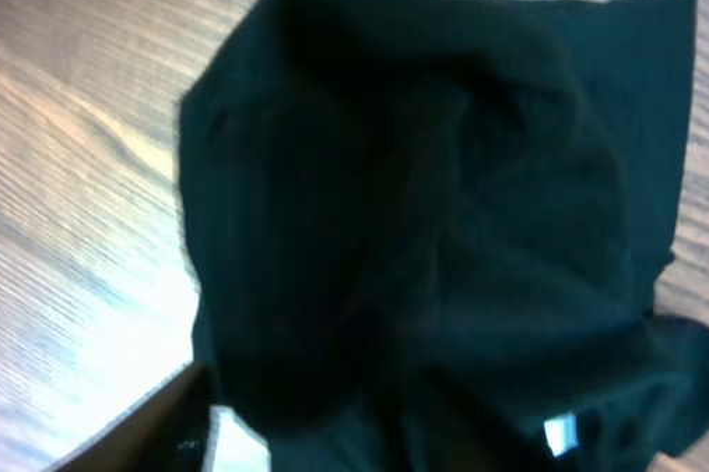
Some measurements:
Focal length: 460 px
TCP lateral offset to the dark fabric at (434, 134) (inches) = right by 1.9
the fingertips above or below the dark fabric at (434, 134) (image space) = below
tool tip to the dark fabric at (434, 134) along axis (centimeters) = 11.1
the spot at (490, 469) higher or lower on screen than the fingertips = lower
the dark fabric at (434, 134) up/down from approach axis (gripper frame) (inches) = up by 1.0
